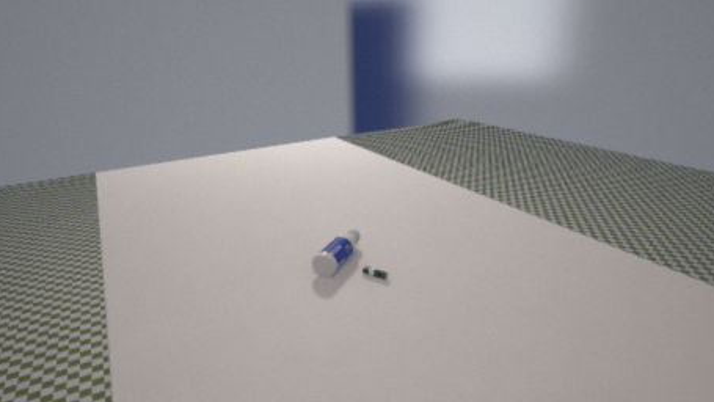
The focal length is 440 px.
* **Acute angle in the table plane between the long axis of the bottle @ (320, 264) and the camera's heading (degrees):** 24 deg
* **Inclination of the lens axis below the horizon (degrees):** 21 deg
